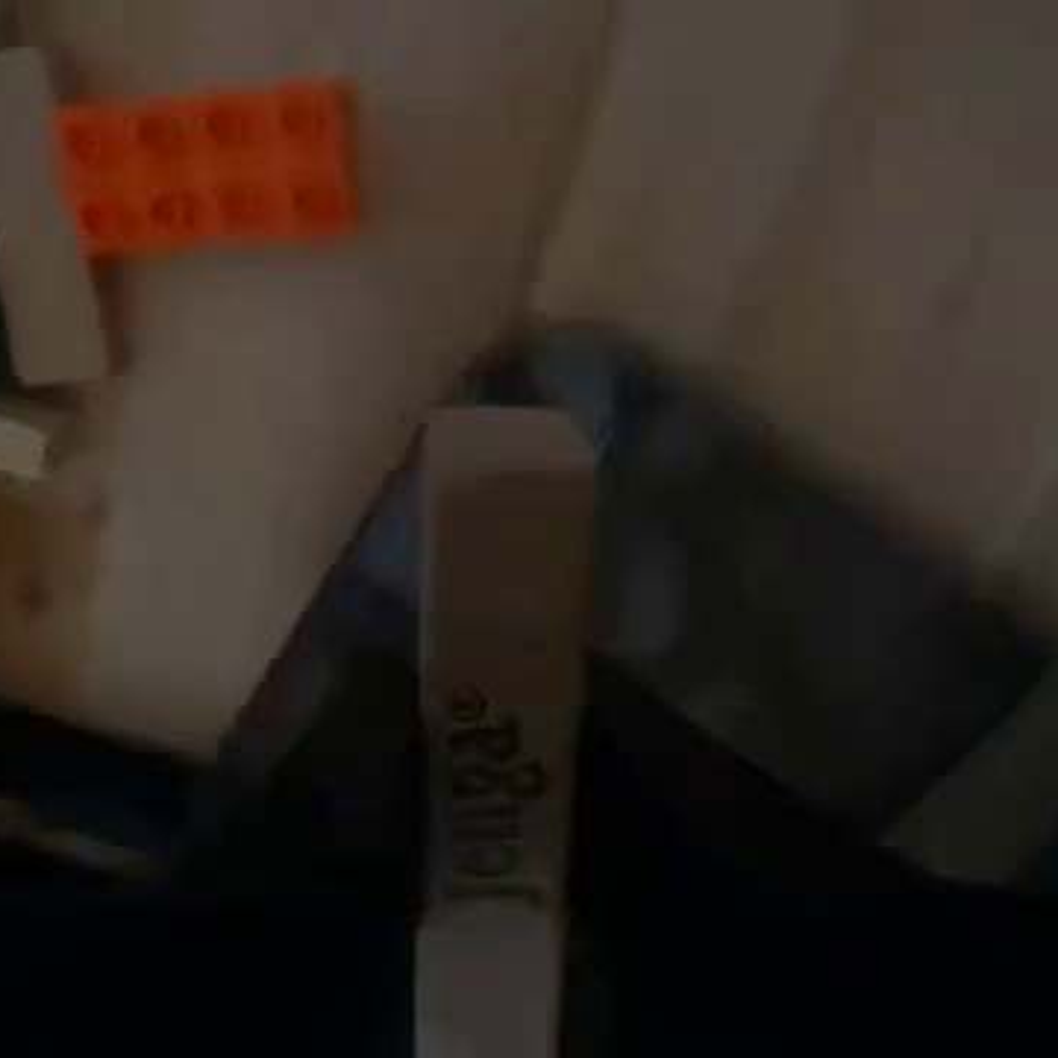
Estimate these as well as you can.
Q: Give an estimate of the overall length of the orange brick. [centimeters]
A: About 7 centimetres, I think.
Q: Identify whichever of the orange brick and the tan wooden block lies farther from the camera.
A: The orange brick is more distant.
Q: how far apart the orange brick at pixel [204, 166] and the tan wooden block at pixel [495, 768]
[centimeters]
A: Just about 17 centimetres.
